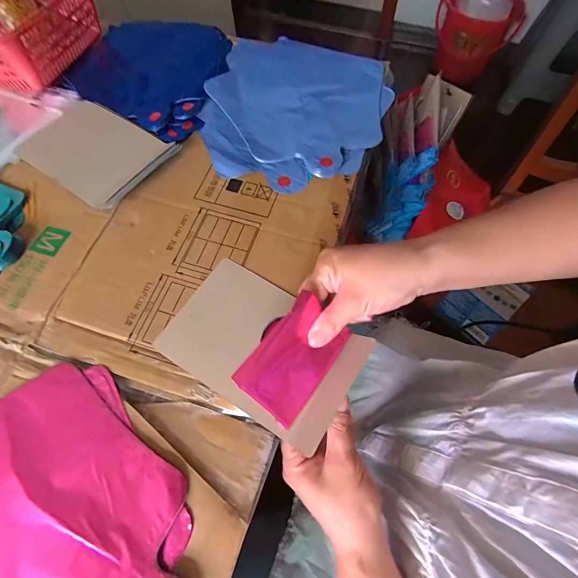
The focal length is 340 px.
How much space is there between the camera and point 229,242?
1.195 feet

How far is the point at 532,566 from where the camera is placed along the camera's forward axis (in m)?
0.18

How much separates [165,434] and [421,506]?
0.23 meters

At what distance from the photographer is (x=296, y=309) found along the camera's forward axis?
0.28 m

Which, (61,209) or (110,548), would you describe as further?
(61,209)

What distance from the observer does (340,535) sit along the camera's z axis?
10.34 inches

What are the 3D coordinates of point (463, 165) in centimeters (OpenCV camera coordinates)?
(38.5, -27.1, 74.6)

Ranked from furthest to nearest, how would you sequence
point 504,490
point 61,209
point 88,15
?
point 88,15
point 61,209
point 504,490

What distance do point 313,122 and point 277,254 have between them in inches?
7.70

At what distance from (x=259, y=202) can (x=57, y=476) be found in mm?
311

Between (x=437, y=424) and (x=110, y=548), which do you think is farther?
(x=437, y=424)

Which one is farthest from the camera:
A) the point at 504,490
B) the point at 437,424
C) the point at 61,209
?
the point at 61,209

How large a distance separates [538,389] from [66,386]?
380 millimetres

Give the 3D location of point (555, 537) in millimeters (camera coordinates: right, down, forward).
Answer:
(141, 131, 179)

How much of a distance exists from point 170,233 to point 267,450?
24.0 centimetres

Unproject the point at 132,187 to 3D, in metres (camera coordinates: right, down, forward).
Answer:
(-0.181, -0.118, 0.392)

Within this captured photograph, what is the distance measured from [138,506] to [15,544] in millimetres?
89

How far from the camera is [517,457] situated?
223mm

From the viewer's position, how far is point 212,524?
0.26 metres

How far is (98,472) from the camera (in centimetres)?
26.7

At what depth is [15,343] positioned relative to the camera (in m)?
0.32

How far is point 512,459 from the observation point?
8.90 inches
